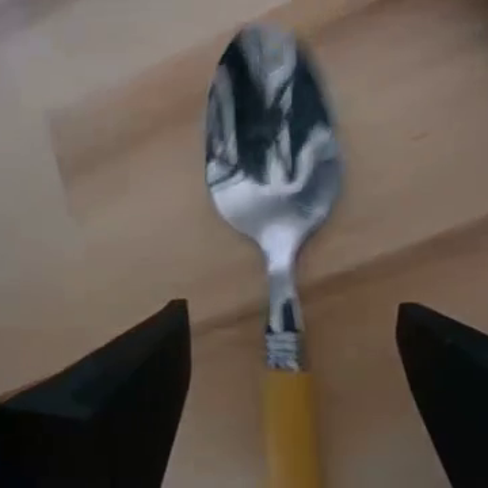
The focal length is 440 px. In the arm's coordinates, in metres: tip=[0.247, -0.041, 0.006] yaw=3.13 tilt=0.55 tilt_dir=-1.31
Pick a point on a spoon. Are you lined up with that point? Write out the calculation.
Spoon: at (273, 122)
Going straight down, the gripper lands at: (307, 325)
Offset right in the image ≈ -0.009 m
Offset up in the image ≈ 0.061 m
Image right, in the arm's axes = (cos(yaw), sin(yaw)) = (cos(3.13), sin(3.13)) = (-1.000, 0.012)
Image up, in the arm's axes = (-sin(yaw), cos(yaw)) = (-0.012, -1.000)
Move = offset right · image right + offset up · image up = -0.009 · (-1.000, 0.012) + 0.061 · (-0.012, -1.000) = (0.008, -0.061) m
Goal = tip + move = (0.247, -0.041) + (0.008, -0.061) = (0.255, -0.102) m
Distance to move = √(0.008² + (-0.061)²) = 0.062 m
Lined up (within 0.02 m)? 0.062 ≥ 0.02, so no
